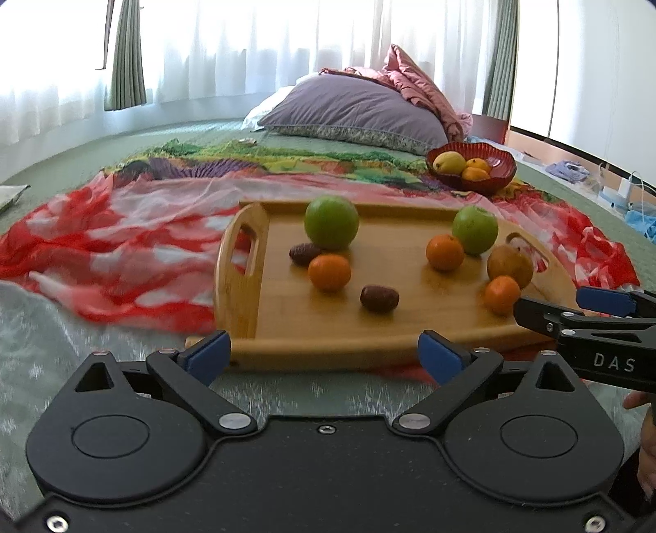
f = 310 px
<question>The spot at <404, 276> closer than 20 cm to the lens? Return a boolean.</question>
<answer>False</answer>
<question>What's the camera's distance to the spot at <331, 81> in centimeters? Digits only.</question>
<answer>99.3</answer>
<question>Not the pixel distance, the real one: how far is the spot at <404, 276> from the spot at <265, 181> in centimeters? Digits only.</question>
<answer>29.6</answer>
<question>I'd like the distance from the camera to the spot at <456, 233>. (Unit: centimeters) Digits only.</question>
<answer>33.0</answer>
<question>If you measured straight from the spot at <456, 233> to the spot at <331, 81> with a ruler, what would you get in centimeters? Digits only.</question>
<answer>92.0</answer>
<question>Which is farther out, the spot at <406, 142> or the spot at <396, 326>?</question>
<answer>spot at <406, 142></answer>
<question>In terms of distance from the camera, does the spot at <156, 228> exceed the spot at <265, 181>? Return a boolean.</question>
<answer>False</answer>
